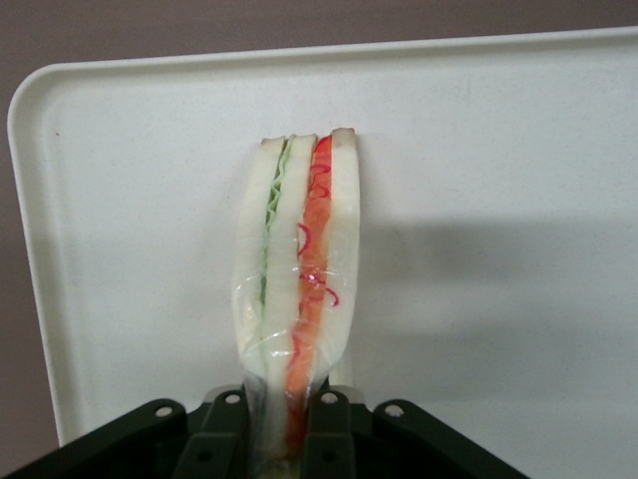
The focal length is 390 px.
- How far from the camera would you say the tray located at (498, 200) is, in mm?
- 189 mm
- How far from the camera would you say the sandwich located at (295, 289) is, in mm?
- 144 mm
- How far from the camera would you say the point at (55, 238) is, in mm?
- 217 mm
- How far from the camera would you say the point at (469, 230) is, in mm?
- 193 mm
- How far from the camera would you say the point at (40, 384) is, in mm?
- 239 mm
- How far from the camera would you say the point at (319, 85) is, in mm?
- 189 mm
